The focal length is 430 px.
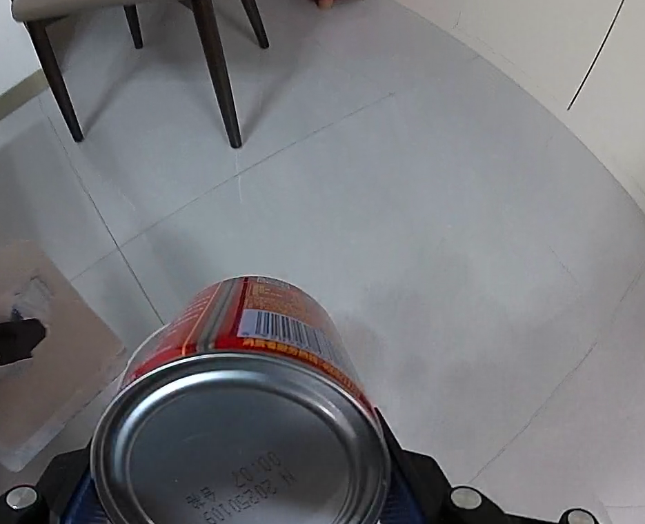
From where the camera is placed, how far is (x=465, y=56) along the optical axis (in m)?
1.171

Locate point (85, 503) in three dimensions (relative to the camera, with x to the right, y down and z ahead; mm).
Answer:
(-50, 52, 70)

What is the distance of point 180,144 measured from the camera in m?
0.938

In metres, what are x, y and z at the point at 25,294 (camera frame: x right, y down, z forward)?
(-0.124, 0.011, 0.146)

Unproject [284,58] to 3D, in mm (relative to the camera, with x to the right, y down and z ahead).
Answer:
(-84, -574, 1098)

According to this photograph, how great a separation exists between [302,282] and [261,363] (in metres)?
0.717

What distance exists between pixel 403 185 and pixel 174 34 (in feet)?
2.878

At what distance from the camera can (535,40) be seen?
0.977 metres

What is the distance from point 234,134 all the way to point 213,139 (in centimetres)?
7.8

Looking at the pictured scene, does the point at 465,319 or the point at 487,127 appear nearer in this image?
the point at 465,319

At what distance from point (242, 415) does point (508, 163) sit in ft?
3.476

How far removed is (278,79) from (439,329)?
2.443 ft

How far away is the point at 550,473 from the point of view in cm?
65.9

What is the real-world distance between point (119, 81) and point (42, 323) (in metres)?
1.158

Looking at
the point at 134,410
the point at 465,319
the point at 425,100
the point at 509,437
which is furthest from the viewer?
the point at 425,100

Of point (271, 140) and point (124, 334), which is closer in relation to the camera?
point (124, 334)

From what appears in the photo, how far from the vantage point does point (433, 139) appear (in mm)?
985

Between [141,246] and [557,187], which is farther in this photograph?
[557,187]

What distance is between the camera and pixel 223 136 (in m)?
0.951

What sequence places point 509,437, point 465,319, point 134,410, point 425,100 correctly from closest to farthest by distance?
point 134,410
point 509,437
point 465,319
point 425,100

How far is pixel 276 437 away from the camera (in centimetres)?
7.9

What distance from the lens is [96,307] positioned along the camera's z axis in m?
0.745

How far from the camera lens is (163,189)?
0.874 metres
